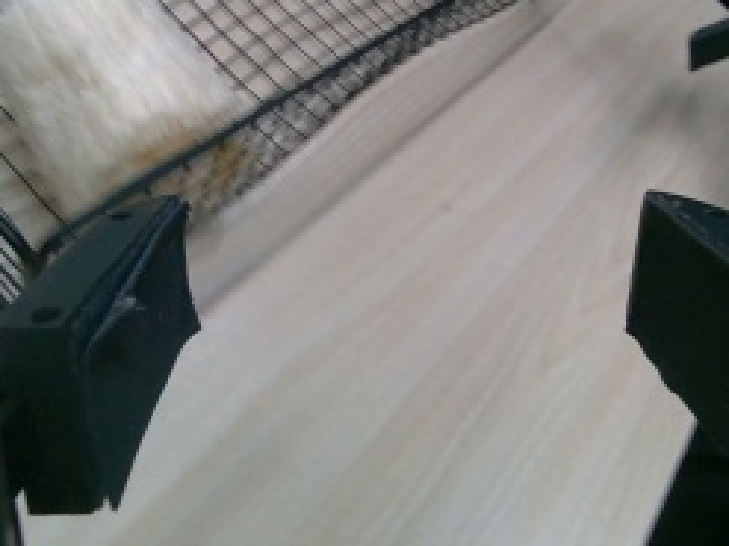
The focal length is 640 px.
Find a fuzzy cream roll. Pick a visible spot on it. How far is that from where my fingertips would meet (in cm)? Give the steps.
Where the fingertips would meet: at (403, 234), depth ≈ 11.4 cm
Fuzzy cream roll: at (116, 92), depth ≈ 18.6 cm
Forward = object depth − fingertip depth = 18.6 − 11.4 = 7.2 cm
Right of the fingertips ≈ -7.7 cm
Down from the fingertips ≈ -3.6 cm
Straight-line distance = √(forward² + right² + down²) = √(7.2² + (-7.7)² + (-3.6)²) = 11.1 cm
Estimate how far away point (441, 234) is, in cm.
29.1
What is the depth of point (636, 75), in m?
0.428
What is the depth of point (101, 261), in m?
0.076
